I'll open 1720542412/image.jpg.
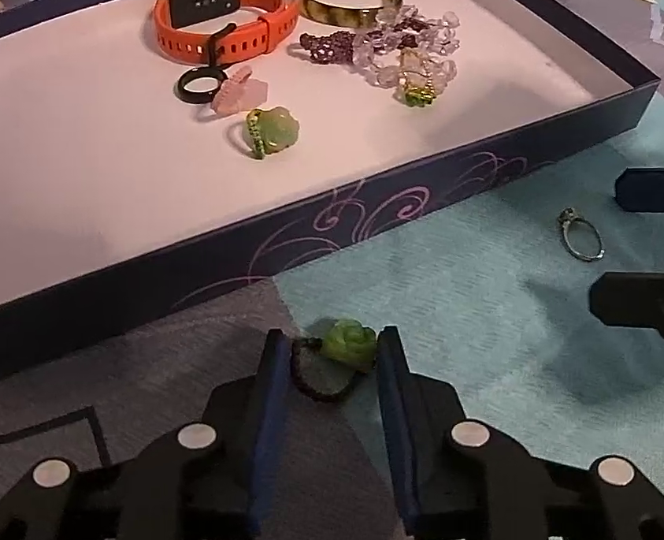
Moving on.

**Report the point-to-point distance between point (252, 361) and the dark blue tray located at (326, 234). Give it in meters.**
About 0.042 metres.

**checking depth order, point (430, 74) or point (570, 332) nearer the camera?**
Point (570, 332) sits closer.

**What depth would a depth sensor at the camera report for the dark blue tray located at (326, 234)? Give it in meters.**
Maybe 0.139 metres.

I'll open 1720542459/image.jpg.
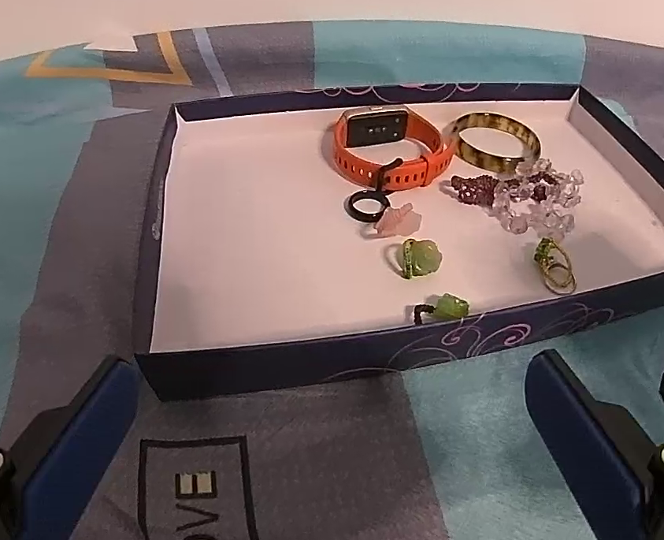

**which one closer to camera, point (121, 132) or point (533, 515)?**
Point (533, 515), it seems.

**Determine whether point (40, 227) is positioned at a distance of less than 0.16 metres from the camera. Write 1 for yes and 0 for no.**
0

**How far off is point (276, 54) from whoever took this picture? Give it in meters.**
The camera is 0.347 metres from point (276, 54).

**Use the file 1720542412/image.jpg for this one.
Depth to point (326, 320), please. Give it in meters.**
Looks like 0.139 metres.

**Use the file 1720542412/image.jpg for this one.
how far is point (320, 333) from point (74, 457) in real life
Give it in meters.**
Best guess: 0.078 metres.

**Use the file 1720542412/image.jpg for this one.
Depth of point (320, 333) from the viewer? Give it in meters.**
It's about 0.137 metres away.

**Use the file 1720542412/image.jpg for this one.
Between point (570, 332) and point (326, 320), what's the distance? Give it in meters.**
0.078 metres

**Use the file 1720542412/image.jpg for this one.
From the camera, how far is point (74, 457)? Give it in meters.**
I'd estimate 0.109 metres.

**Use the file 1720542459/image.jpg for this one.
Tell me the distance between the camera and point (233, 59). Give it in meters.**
Roughly 0.345 metres from the viewpoint.

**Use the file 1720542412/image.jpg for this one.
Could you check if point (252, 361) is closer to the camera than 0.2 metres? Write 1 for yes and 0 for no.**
1

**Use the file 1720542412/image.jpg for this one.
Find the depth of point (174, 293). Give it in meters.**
Estimated at 0.126 metres.

